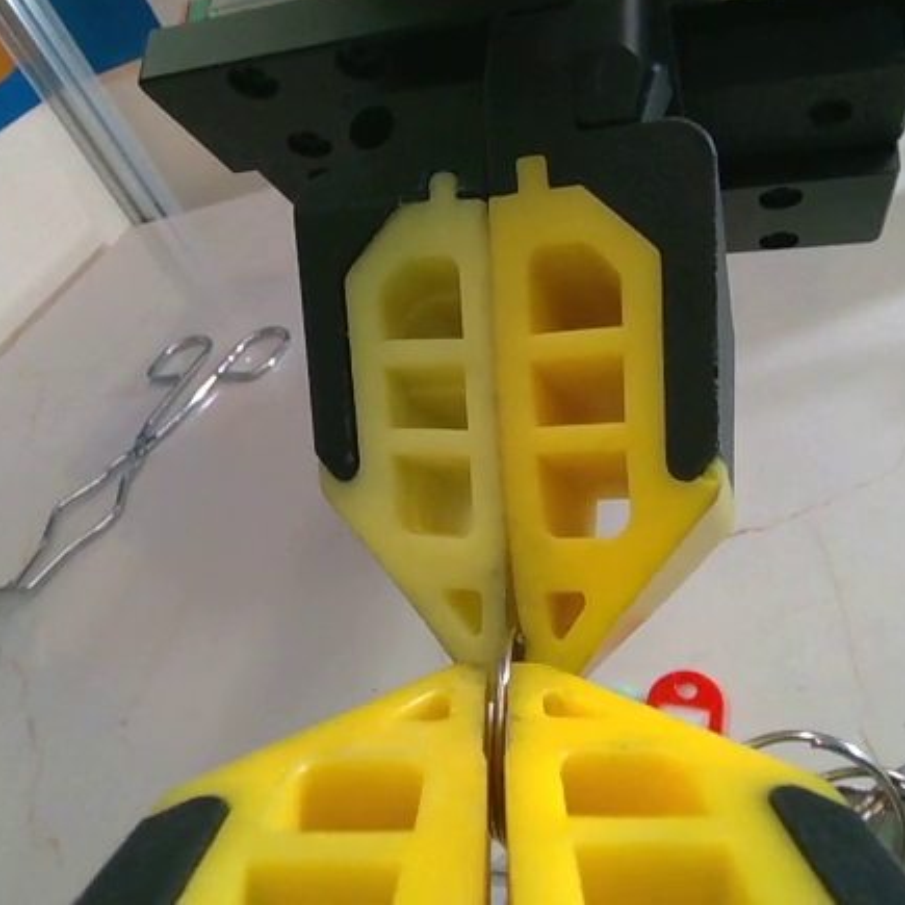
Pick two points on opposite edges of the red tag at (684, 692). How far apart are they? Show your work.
True size ~ 2.2 cm
Endpoints: (657, 681), (728, 710)
Apparent size = sqrt((728 - 657)**2 + (710 - 681)**2) = 77 px
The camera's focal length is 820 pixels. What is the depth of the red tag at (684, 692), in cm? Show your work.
Distance = focal length * true size / apparent size = 820 * 2.2 / 77 = 23.4 cm
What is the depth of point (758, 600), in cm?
25.4
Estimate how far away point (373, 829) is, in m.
0.075
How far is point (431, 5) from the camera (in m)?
0.099
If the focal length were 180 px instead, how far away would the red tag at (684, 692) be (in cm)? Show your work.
Distance = focal length * true size / apparent size = 180 * 2.2 / 77 = 5.1 cm
